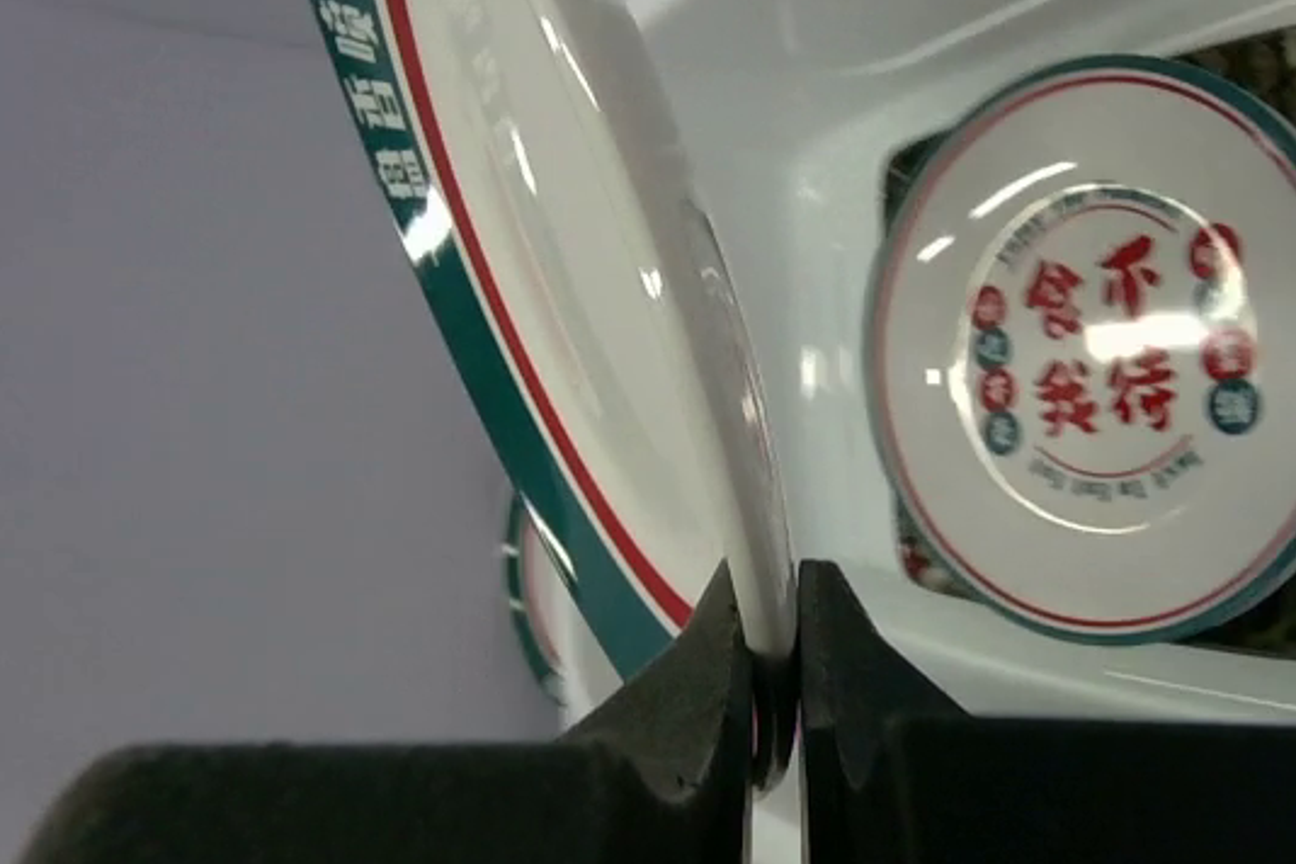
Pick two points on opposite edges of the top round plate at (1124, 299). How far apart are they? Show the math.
Real span ~ 18.8 cm
Edge pixels: (1124, 57), (1124, 639)
Apparent span = 639 - 57 = 582 px
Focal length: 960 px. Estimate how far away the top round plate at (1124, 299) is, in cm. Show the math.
Distance from the camera = focal length * real span / apparent span = 960 * 18.8 / 582 = 31.0 cm
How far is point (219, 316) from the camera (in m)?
0.694
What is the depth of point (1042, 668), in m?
0.400
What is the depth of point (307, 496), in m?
0.735
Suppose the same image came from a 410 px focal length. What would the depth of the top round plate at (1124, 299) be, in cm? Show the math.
Distance from the camera = focal length * real span / apparent span = 410 * 18.8 / 582 = 13.2 cm
